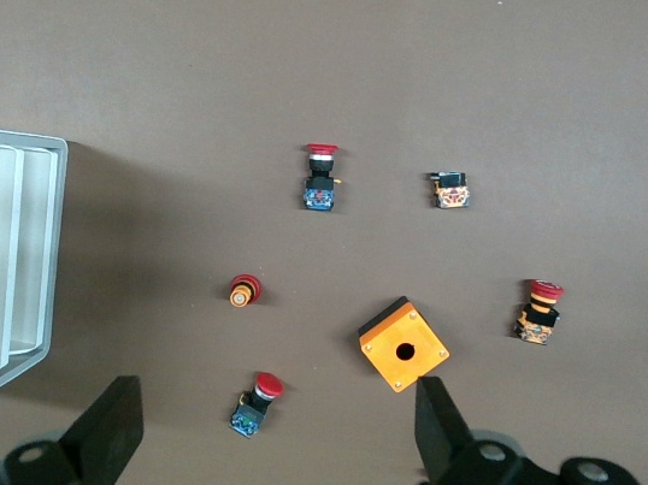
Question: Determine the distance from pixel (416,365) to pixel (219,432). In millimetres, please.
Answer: approximately 282 millimetres

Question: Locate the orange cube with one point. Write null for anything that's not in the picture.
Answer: (402,345)

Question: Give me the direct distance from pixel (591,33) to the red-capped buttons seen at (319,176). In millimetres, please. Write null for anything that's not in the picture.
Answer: approximately 364 millimetres

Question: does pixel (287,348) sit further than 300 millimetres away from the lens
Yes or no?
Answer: yes

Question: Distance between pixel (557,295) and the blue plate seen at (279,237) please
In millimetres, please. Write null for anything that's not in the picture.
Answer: null

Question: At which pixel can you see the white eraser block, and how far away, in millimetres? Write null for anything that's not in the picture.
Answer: null

